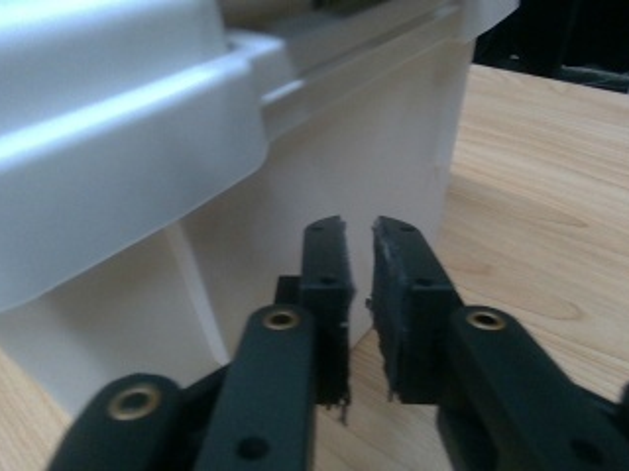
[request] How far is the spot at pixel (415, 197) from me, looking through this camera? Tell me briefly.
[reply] The distance between the lens and the spot at pixel (415, 197) is 16.9 cm.
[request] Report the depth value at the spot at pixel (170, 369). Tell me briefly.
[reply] The camera sees the spot at pixel (170, 369) at a depth of 9.0 cm.
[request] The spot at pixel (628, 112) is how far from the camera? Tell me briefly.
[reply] The range from the camera to the spot at pixel (628, 112) is 31.8 cm.
